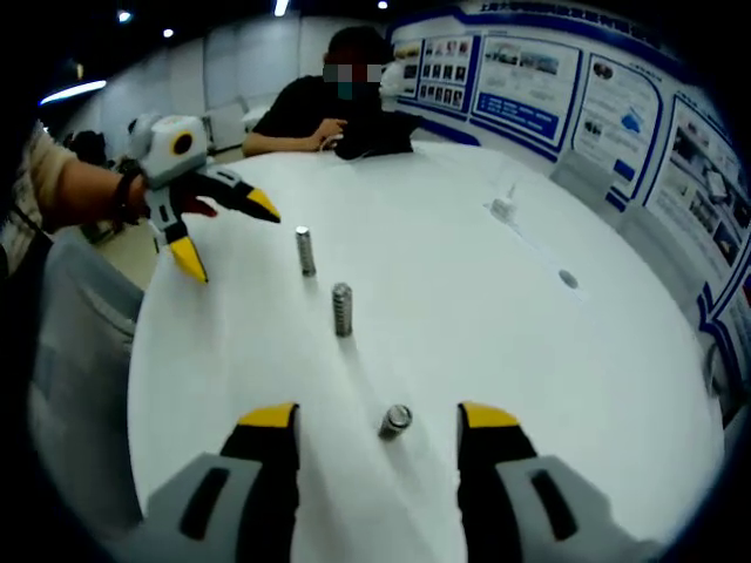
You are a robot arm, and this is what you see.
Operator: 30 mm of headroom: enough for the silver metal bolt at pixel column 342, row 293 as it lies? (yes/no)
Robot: no
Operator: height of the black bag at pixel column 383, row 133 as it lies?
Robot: 109 mm
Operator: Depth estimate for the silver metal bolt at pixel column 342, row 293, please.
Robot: 179 mm
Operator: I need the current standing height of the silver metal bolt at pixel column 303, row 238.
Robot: 56 mm
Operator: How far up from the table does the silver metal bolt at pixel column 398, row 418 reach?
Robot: 57 mm
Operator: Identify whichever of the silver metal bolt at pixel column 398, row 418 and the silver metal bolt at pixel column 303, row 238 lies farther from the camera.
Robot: the silver metal bolt at pixel column 303, row 238
